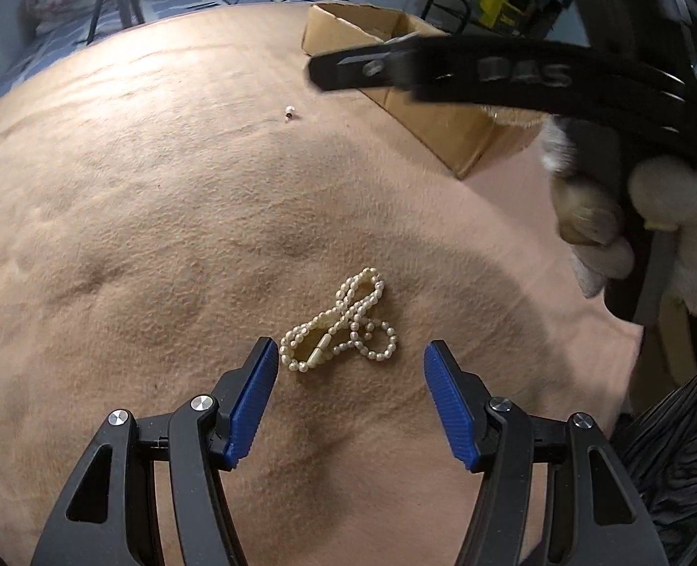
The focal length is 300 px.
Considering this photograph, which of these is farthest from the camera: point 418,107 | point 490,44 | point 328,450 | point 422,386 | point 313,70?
point 418,107

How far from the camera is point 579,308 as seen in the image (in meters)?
0.22

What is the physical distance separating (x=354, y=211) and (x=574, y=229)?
13.0 cm

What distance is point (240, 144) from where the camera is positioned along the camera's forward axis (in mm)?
191

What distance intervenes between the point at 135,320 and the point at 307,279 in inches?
3.78

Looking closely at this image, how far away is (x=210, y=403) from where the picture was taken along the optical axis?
7.4 centimetres

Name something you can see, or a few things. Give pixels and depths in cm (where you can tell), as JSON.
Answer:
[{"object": "cream pearl necklace", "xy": [343, 324]}, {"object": "tan blanket", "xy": [153, 204], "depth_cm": 15.4}]

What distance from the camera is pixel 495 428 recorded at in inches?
2.72

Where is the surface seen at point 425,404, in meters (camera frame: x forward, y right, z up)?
(0.149, 0.041, -0.065)

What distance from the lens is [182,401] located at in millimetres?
119

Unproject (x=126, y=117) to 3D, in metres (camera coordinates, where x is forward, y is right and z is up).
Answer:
(0.178, -0.193, 0.140)

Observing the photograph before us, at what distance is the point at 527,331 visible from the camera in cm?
18.7

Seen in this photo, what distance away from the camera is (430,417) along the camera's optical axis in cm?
14.7

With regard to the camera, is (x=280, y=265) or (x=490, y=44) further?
(x=280, y=265)

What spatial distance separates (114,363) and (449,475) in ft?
0.61

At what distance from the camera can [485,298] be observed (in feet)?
0.62

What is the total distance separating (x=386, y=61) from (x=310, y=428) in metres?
0.15

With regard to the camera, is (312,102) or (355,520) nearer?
(355,520)
